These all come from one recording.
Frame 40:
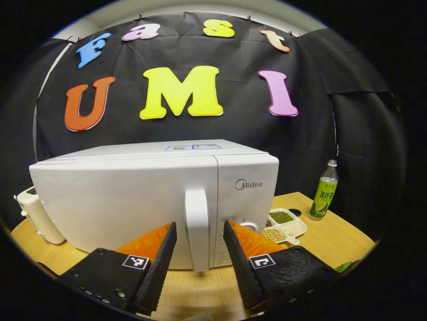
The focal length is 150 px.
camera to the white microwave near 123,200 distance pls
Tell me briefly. 12.0 centimetres, roughly.
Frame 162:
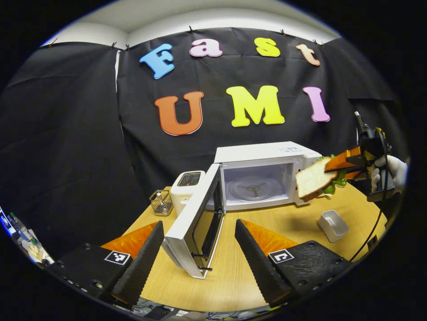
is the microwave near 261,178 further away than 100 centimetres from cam no
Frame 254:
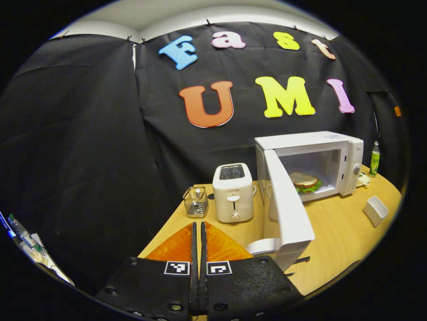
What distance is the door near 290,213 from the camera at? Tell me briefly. About 12.0 centimetres.
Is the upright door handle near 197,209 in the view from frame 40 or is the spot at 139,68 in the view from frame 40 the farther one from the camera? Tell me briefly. Looks like the spot at 139,68 in the view from frame 40.
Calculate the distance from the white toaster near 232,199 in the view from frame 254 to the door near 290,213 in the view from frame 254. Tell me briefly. Roughly 26.1 centimetres in a straight line.
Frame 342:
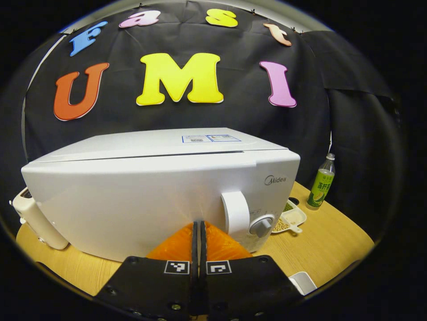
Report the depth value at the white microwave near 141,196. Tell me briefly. The depth is 11.4 centimetres.
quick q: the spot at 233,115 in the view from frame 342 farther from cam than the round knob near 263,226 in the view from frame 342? yes
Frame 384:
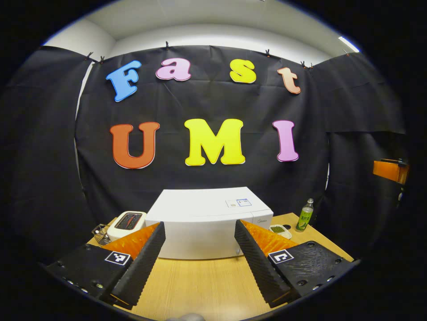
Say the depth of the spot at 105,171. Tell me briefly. The camera is 64.6 centimetres from the spot at 105,171.
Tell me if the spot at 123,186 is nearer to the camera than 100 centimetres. yes
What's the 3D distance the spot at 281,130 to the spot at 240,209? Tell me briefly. About 65.0 centimetres, straight-line.
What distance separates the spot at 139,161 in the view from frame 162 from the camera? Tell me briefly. About 84.1 centimetres.
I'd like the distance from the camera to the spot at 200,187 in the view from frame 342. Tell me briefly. Roughly 12.5 centimetres from the viewpoint.
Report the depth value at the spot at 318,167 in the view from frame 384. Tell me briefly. 81.4 centimetres.
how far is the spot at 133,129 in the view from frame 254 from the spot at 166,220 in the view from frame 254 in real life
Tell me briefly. Roughly 65.1 centimetres.
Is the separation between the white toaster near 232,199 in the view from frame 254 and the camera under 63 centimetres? yes
